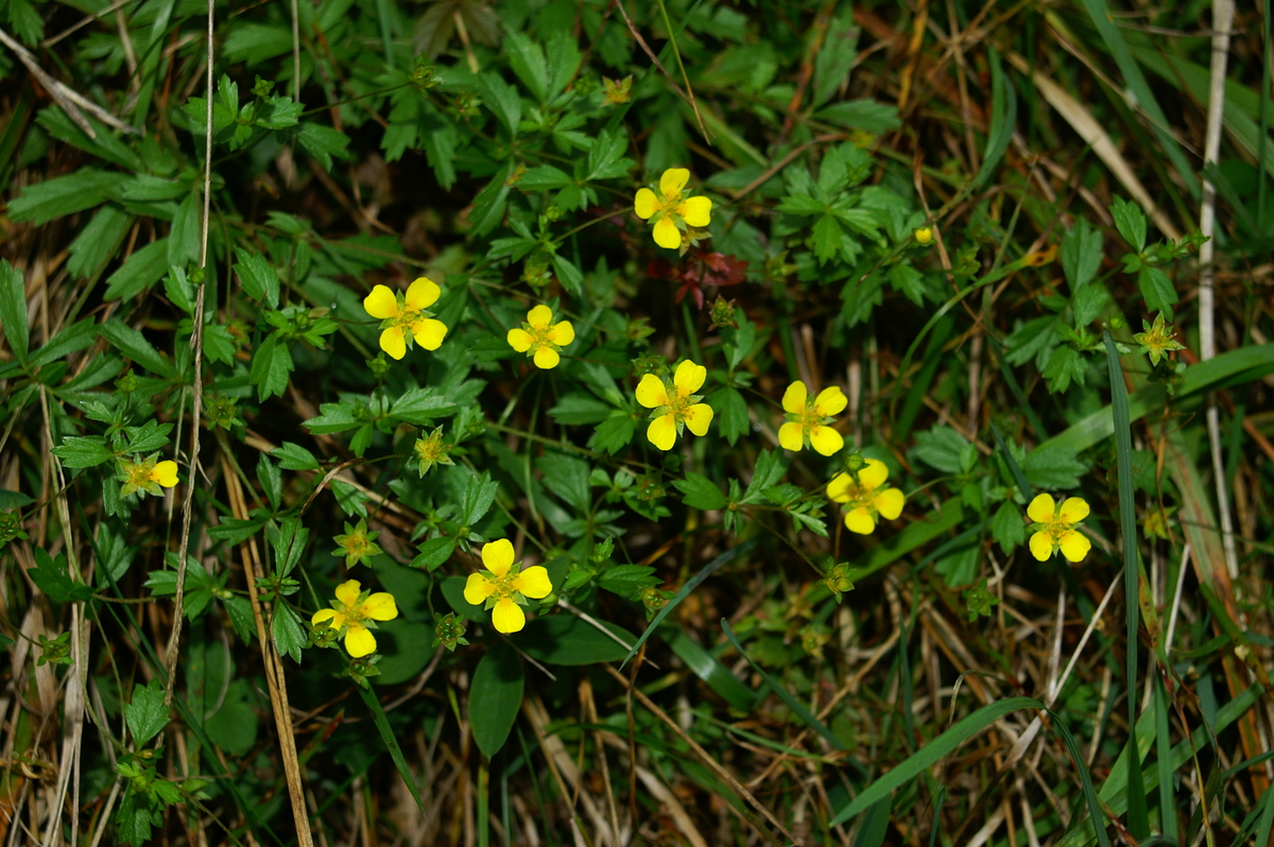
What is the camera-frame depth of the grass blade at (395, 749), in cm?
57.7
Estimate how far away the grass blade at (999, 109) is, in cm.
53.8
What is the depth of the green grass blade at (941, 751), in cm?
55.5
